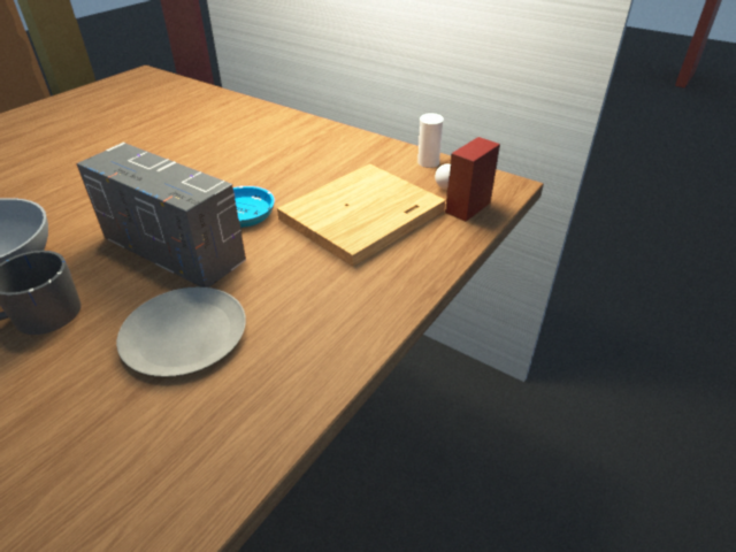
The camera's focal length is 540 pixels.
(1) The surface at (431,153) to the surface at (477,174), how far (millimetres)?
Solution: 177 mm
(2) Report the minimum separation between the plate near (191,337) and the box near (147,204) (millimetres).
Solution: 8 mm
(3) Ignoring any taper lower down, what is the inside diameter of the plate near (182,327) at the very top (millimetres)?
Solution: 146 mm
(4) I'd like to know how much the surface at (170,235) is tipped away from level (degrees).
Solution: 90 degrees
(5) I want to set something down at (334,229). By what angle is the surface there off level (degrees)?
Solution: 0 degrees
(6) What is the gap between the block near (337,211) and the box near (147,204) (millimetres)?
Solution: 97 mm
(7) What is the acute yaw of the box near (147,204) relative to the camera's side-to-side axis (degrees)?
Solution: 34 degrees
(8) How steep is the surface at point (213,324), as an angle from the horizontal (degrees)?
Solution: 0 degrees
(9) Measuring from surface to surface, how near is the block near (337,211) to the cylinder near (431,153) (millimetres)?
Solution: 87 mm
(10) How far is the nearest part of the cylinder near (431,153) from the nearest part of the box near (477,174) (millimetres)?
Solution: 108 mm
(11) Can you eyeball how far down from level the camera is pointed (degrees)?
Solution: 39 degrees
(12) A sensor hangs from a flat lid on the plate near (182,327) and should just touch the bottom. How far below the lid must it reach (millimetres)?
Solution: 9 mm
